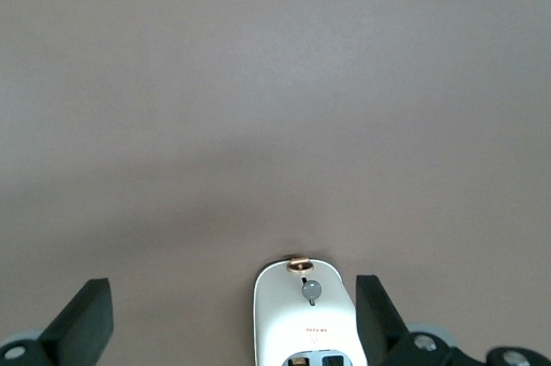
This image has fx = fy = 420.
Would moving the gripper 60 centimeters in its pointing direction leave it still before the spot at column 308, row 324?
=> No.
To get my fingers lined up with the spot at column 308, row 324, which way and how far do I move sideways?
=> Right 6.8 centimeters.
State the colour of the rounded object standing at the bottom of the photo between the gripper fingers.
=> white
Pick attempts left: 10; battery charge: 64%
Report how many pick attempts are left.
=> 10 attempts
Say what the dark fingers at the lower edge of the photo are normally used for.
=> gripping objects
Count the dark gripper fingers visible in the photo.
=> There are two dark gripper fingers.
